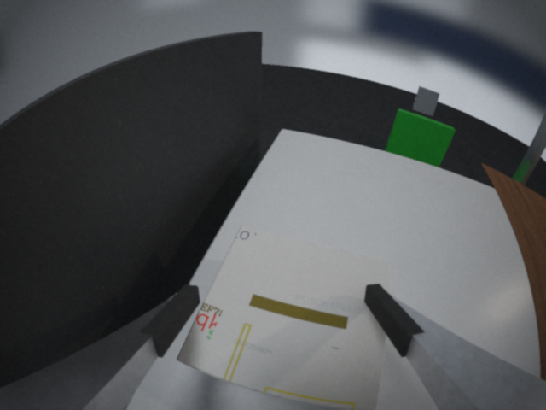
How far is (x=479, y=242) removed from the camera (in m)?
0.17

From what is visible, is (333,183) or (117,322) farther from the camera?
(333,183)

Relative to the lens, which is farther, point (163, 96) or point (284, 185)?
point (284, 185)

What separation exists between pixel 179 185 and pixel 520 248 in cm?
37.3

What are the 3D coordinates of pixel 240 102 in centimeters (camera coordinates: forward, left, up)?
(23.5, 3.6, 11.1)

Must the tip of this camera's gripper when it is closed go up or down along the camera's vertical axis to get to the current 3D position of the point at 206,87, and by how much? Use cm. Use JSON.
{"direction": "up", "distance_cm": 13.6}

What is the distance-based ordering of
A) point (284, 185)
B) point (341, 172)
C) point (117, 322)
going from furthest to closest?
point (341, 172) → point (284, 185) → point (117, 322)

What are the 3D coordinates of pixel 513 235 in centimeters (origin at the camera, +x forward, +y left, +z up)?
(17.6, -29.7, -3.7)

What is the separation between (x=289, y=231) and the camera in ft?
0.59

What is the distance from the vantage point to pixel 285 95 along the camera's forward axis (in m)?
2.43

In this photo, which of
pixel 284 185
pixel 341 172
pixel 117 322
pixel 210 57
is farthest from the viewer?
pixel 341 172

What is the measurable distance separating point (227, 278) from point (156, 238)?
0.08 m

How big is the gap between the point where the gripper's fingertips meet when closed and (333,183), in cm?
15.1

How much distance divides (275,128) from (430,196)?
1.68 meters

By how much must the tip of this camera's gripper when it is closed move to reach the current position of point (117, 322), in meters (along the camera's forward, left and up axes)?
(0.017, 0.108, -0.036)

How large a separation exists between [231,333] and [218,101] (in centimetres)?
18.3

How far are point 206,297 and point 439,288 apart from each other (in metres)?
0.17

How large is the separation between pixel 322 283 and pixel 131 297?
0.13m

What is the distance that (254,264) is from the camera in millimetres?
114

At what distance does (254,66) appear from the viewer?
0.24 metres

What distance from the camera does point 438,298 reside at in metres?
0.13

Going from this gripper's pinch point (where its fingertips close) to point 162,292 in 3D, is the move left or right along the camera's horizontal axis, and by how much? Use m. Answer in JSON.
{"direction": "left", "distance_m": 0.096}

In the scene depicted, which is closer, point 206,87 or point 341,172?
point 206,87

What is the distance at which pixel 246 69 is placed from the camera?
22.6 cm

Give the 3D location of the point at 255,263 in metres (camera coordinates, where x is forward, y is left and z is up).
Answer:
(0.114, 0.009, -0.029)

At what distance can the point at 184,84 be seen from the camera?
0.455 ft

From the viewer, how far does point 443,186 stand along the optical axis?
233 mm
